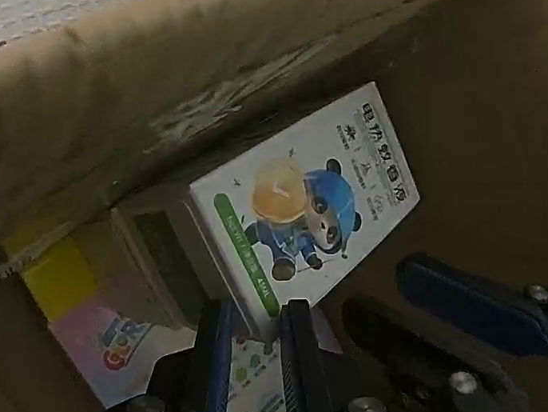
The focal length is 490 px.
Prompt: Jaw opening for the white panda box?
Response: ~0.045 m

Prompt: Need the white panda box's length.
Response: ~0.092 m

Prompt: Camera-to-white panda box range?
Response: ~0.122 m

